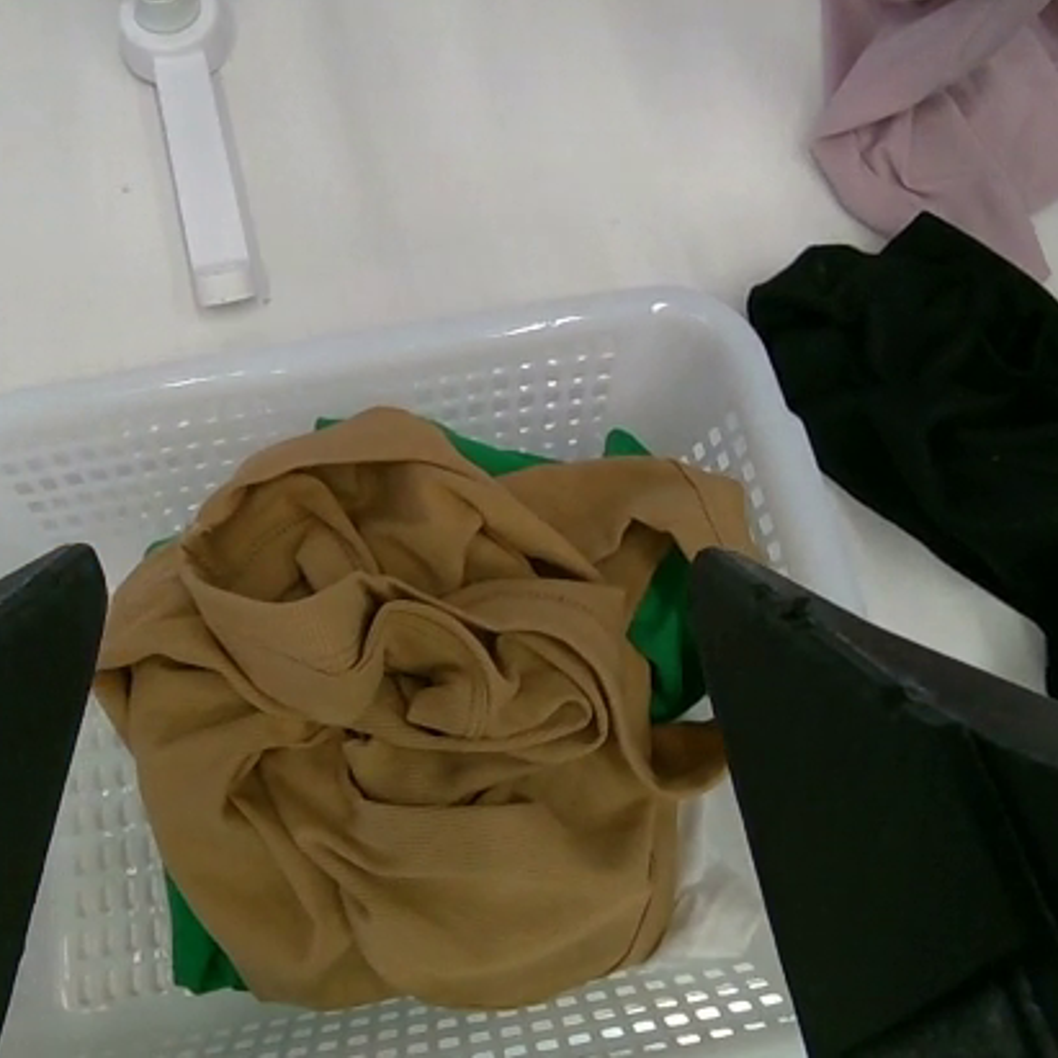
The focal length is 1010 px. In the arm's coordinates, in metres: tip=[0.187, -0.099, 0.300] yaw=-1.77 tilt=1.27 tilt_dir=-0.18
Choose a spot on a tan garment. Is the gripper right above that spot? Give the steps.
Tan garment: at (371, 686)
Going straight down, the gripper lands at: (432, 733)
Gap right in the picture ≈ -0.018 m
Gap up in the picture ≈ 0.013 m
Picture right, in the arm's axes = (cos(yaw), sin(yaw)) = (cos(-1.77), sin(-1.77)) = (-0.198, -0.980)
Picture up, in the arm's axes = (-sin(yaw), cos(yaw)) = (0.980, -0.198)
Move = gap right * picture right + gap up * picture up = -0.018 * (-0.198, -0.980) + 0.013 * (0.980, -0.198) = (0.016, 0.015) m
New position = tip + move = (0.187, -0.099) + (0.016, 0.015) = (0.203, -0.084) m
Distance to move = sqrt(0.016^2 + 0.015^2) = 0.022 m
Lined up (within 0.02 m)? 0.022 >= 0.02, so no
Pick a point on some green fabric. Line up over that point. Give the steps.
Green fabric: at (657, 631)
Going straight down, the gripper lands at: (432, 733)
Gap right in the picture ≈ 0.080 m
Gap up in the picture ≈ 0.042 m
Picture right, in the arm's axes = (cos(yaw), sin(yaw)) = (cos(-1.77), sin(-1.77)) = (-0.198, -0.980)
Picture up, in the arm's axes = (-sin(yaw), cos(yaw)) = (0.980, -0.198)
Move = gap right * picture right + gap up * picture up = 0.080 * (-0.198, -0.980) + 0.042 * (0.980, -0.198) = (0.025, -0.087) m
New position = tip + move = (0.187, -0.099) + (0.025, -0.087) = (0.212, -0.186) m
Distance to move = sqrt(0.025^2 + (-0.087)^2) = 0.091 m
Lined up before the move (within 0.02 m)? 0.091 >= 0.02, so no
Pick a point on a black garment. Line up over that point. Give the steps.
Black garment: at (956, 400)
Going straight down, the gripper lands at: (432, 733)
Gap right in the picture ≈ 0.218 m
Gap up in the picture ≈ 0.144 m
Picture right, in the arm's axes = (cos(yaw), sin(yaw)) = (cos(-1.77), sin(-1.77)) = (-0.198, -0.980)
Picture up, in the arm's axes = (-sin(yaw), cos(yaw)) = (0.980, -0.198)
Move = gap right * picture right + gap up * picture up = 0.218 * (-0.198, -0.980) + 0.144 * (0.980, -0.198) = (0.098, -0.242) m
New position = tip + move = (0.187, -0.099) + (0.098, -0.242) = (0.285, -0.341) m
Distance to move = sqrt(0.098^2 + (-0.242)^2) = 0.261 m
Lined up before the move (within 0.02 m)? 0.261 >= 0.02, so no
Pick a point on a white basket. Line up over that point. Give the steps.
White basket: at (109, 464)
Going straight down, the gripper lands at: (432, 733)
Gap right in the picture ≈ -0.131 m
Gap up in the picture ≈ 0.110 m
Picture right, in the arm's axes = (cos(yaw), sin(yaw)) = (cos(-1.77), sin(-1.77)) = (-0.198, -0.980)
Picture up, in the arm's axes = (-sin(yaw), cos(yaw)) = (0.980, -0.198)
Move = gap right * picture right + gap up * picture up = -0.131 * (-0.198, -0.980) + 0.110 * (0.980, -0.198) = (0.134, 0.107) m
New position = tip + move = (0.187, -0.099) + (0.134, 0.107) = (0.321, 0.008) m
Distance to move = sqrt(0.134^2 + 0.107^2) = 0.171 m
Lined up before the move (within 0.02 m)? 0.171 >= 0.02, so no
